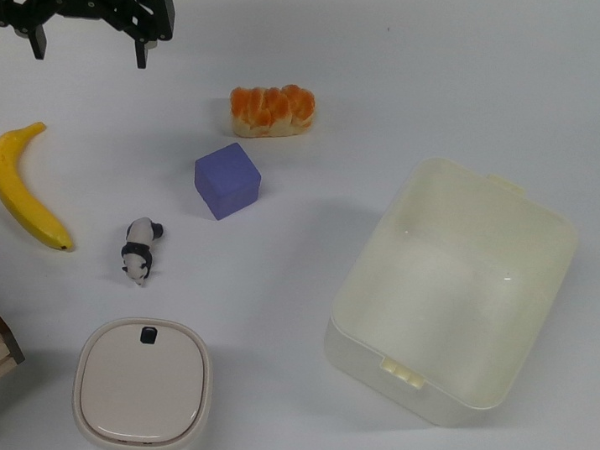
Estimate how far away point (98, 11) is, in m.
0.600
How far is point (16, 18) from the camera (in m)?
0.635
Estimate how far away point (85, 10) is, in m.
0.613
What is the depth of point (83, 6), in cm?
59.6
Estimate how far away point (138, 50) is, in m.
0.656
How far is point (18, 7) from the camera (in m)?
0.638
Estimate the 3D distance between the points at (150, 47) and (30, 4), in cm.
10.7
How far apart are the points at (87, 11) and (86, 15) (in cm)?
1.8
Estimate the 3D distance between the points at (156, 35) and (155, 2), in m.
0.041
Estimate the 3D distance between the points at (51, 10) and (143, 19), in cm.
7.9
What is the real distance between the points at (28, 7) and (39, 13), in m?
0.037
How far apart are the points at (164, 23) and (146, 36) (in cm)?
2.5
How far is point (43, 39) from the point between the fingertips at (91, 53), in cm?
4.5
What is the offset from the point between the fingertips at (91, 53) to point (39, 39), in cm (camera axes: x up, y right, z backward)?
0.6, -4.3, 2.0
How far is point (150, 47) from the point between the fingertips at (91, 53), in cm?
6.2
